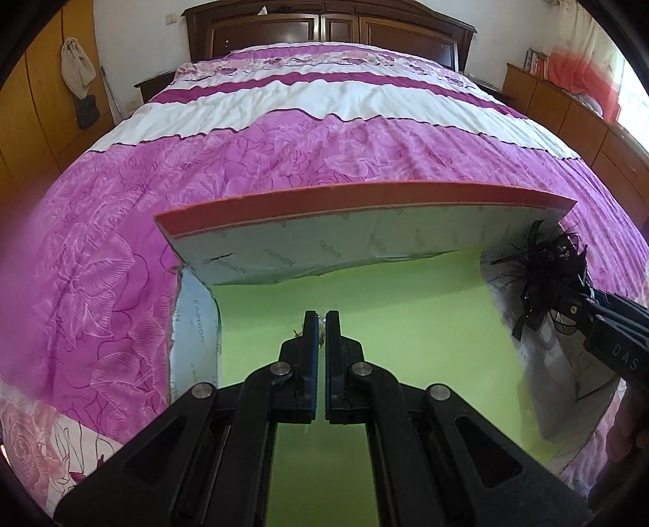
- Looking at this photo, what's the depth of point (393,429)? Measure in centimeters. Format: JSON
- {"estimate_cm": 5.1}
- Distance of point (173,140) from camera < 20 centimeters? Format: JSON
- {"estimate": false}
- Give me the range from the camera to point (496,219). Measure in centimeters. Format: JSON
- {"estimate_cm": 12.7}
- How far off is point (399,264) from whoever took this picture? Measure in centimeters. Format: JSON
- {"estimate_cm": 15.5}
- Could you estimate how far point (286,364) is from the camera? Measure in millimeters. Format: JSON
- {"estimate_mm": 79}
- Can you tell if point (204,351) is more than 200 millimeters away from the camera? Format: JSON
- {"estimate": false}
